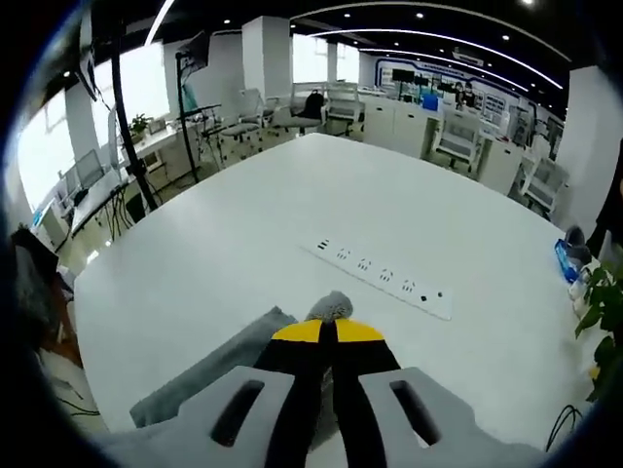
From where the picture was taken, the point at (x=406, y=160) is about 27.9 inches away.
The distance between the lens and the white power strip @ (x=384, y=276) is 12.8 inches.
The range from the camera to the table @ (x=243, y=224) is 16.7 inches.
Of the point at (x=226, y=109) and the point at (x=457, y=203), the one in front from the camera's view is the point at (x=457, y=203).
